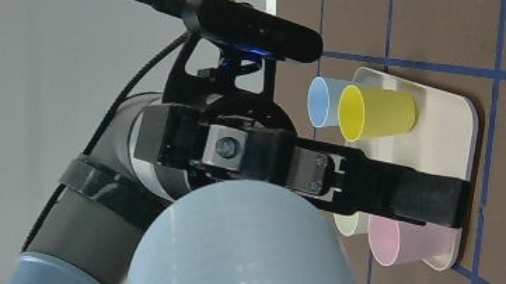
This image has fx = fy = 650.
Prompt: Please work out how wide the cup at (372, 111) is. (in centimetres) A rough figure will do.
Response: 6

